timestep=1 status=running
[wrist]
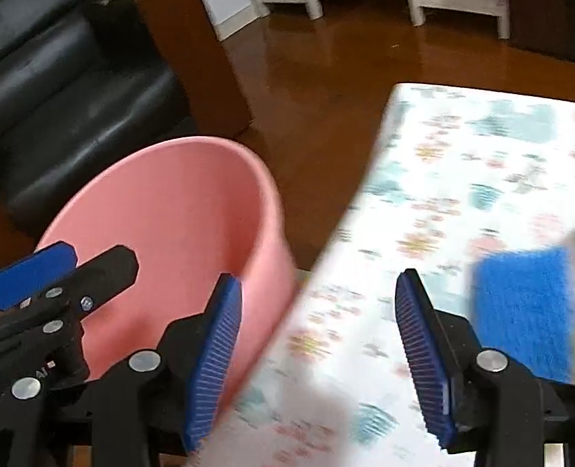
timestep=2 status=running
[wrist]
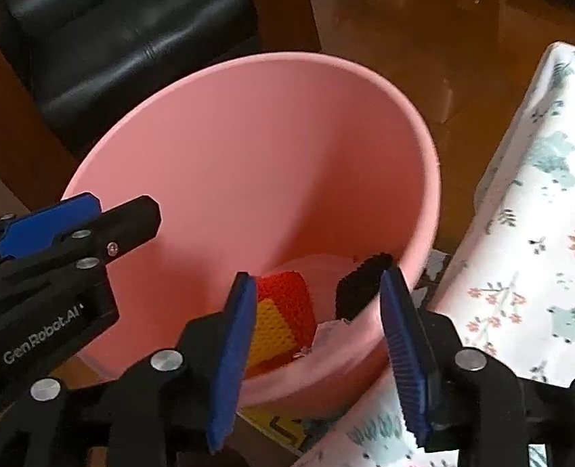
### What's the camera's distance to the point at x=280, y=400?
around 6.2 in

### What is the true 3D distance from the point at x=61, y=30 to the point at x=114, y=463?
around 50.5 in

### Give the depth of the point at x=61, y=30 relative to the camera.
around 38.8 in

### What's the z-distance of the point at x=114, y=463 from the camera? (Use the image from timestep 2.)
around 2.2 in

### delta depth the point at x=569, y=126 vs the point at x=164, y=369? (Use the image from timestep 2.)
around 5.0 in

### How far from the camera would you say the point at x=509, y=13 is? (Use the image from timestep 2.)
around 41.6 in

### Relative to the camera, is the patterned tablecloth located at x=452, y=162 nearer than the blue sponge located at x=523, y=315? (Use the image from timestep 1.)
no

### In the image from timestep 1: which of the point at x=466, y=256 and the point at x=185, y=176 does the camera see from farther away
the point at x=185, y=176

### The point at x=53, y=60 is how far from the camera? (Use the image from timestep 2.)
around 34.0 in

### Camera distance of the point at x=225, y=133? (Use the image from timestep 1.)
around 47.4 in

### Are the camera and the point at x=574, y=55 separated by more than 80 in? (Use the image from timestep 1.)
no

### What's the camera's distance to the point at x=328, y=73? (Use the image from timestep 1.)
around 53.9 in

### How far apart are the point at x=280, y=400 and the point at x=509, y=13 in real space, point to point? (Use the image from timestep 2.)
around 54.0 in

